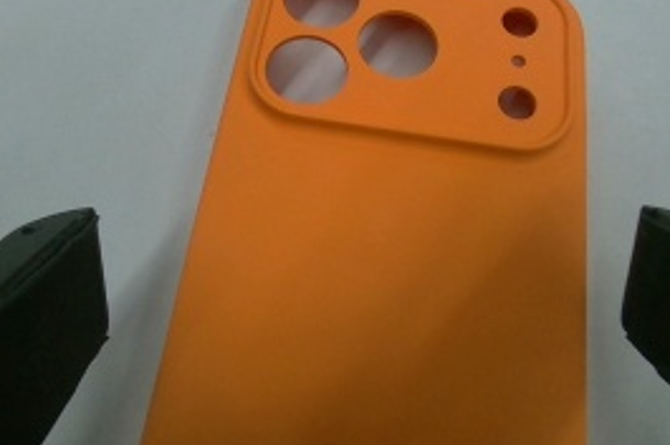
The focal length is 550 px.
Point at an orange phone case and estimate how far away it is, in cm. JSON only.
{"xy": [370, 375], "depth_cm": 9.6}
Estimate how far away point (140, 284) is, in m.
0.113
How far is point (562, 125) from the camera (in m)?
0.110
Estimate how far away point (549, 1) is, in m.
0.121
